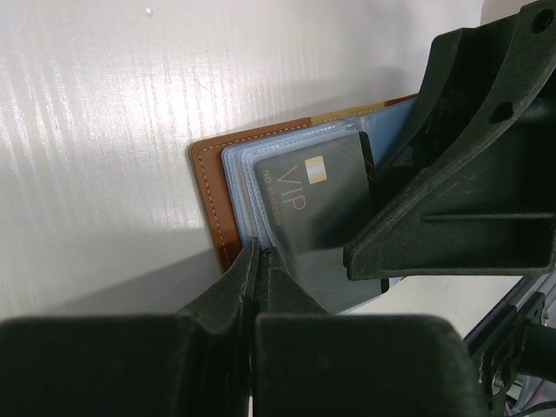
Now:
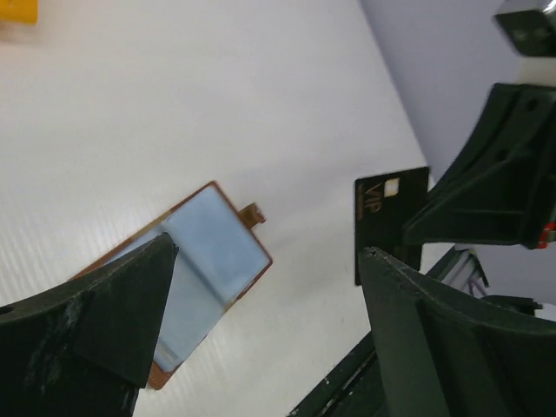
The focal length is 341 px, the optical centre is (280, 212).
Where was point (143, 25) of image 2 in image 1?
out of view
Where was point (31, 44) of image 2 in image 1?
out of view
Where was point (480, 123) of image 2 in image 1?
moved
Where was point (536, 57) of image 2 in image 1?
moved
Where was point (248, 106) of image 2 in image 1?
out of view
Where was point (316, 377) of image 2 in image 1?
hidden
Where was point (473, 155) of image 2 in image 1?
moved
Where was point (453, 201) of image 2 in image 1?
moved
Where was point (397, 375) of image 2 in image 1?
on the gripper
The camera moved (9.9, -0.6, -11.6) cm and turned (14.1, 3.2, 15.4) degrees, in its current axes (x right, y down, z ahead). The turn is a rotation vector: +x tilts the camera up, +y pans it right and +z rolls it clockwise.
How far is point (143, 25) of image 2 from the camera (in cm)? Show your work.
In image 1: out of view, so can't triangulate
Depth by eye ≈ 34.0 cm
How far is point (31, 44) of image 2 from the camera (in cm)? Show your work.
In image 1: out of view, so can't triangulate
Depth by eye ≈ 26.4 cm
